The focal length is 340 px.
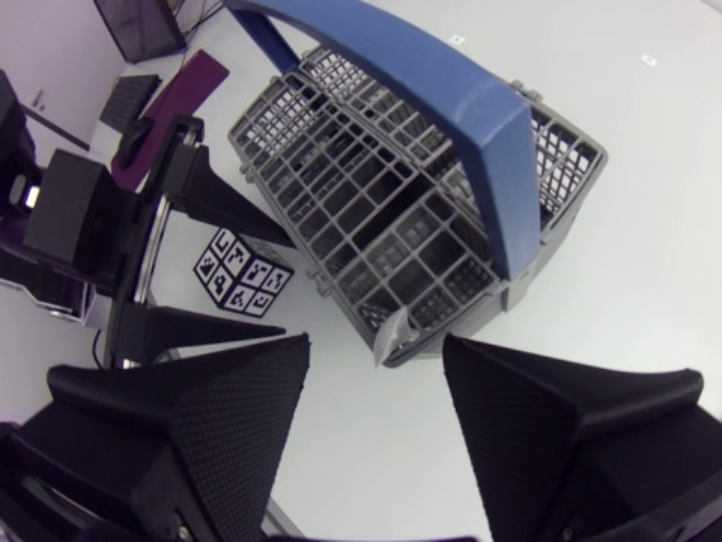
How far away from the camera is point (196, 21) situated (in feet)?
2.383

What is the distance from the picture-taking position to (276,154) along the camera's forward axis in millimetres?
213

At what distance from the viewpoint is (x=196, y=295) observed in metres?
0.382

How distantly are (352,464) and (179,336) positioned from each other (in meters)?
0.186

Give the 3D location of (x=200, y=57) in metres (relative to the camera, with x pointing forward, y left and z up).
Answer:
(0.587, 0.363, 0.461)

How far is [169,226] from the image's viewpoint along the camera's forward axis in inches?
17.47

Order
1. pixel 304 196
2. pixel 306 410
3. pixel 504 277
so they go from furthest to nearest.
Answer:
pixel 306 410 → pixel 304 196 → pixel 504 277

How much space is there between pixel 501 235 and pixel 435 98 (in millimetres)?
50

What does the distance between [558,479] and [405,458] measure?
0.736 feet

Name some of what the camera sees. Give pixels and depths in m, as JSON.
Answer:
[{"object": "basket", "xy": [379, 199], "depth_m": 0.173}]

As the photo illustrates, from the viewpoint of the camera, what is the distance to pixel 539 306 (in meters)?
0.232

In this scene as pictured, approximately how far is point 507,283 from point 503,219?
5.6 cm

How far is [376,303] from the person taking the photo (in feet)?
0.538

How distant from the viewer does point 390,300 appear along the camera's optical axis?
6.38 inches

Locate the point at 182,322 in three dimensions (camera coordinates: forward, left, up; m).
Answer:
(0.157, 0.091, -0.027)

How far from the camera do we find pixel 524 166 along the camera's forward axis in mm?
75

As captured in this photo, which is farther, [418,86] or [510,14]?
[510,14]

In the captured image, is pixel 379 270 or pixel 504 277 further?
pixel 379 270
